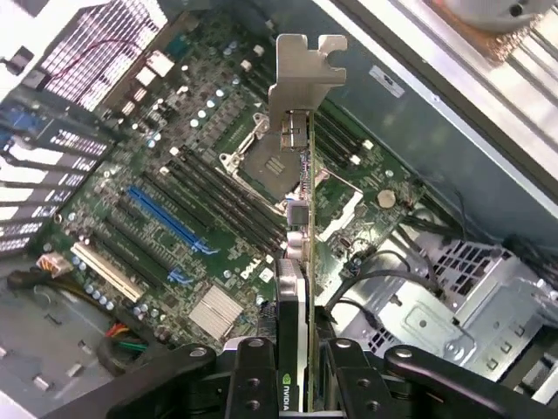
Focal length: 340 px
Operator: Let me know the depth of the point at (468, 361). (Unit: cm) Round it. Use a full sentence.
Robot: The camera is separated from the point at (468, 361) by 30 centimetres.
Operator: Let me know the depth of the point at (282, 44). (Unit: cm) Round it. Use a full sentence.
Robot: The camera is separated from the point at (282, 44) by 12 centimetres.
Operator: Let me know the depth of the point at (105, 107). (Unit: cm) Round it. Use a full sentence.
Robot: The camera is separated from the point at (105, 107) by 33 centimetres.
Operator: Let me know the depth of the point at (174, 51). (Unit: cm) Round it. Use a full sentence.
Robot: The camera is separated from the point at (174, 51) by 35 centimetres.
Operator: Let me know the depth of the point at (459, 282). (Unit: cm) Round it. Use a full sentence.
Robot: The camera is separated from the point at (459, 282) by 32 centimetres.
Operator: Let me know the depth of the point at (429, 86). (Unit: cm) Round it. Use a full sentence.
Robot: The camera is separated from the point at (429, 86) by 22 centimetres.
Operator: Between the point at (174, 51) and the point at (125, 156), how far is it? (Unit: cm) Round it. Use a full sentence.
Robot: The point at (174, 51) lies at a distance from the point at (125, 156) of about 12 centimetres.
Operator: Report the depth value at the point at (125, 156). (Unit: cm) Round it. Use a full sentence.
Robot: The z-distance from the camera to the point at (125, 156) is 36 centimetres.
